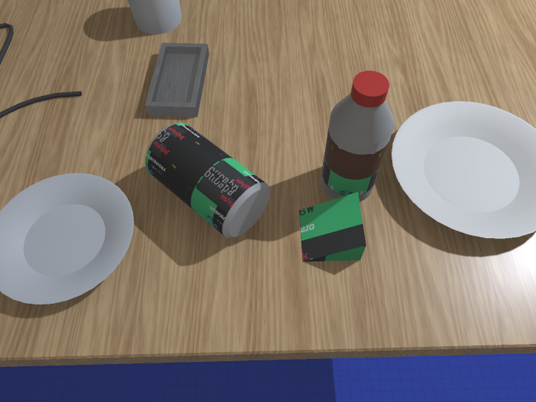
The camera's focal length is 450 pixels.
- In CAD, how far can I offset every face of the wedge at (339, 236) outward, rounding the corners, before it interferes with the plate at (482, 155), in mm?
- approx. 50 mm
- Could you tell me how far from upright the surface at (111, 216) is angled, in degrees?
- approx. 65°
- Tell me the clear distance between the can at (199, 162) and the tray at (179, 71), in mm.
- approx. 53 mm
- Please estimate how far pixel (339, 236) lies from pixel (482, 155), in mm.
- approx. 204 mm
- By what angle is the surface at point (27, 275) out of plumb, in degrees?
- approx. 62°
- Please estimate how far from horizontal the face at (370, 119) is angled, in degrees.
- approx. 61°
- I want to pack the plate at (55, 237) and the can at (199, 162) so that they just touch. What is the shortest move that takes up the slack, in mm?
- approx. 34 mm
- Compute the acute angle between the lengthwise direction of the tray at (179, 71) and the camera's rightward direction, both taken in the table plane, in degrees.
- approx. 87°
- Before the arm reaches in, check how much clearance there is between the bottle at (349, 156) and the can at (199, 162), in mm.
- approx. 62 mm
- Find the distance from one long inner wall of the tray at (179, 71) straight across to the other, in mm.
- approx. 48 mm
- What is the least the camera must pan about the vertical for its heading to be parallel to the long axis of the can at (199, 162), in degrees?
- approx. 47°
